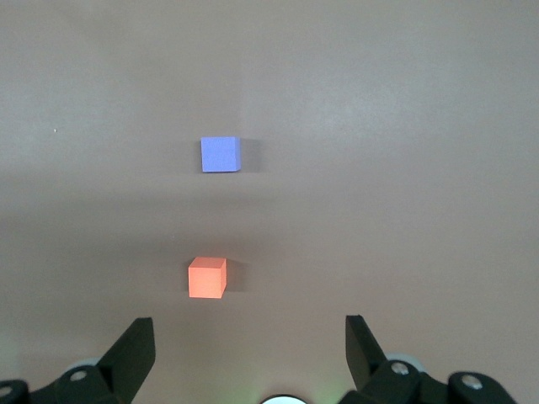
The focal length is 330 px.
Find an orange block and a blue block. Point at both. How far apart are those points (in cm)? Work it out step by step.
Orange block: at (206, 271), depth ≈ 61.4 cm
Blue block: at (221, 151), depth ≈ 56.8 cm
Offset in the image plane ≈ 22.1 cm
Depth offset = 61.4 − 56.8 = 4.6 cm
Distance = √(offset in the image plane² + depth offset²) = √(22.1² + 4.6²) = 22.6 cm
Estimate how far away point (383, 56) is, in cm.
58.1
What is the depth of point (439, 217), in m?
0.629
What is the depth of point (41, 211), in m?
0.673
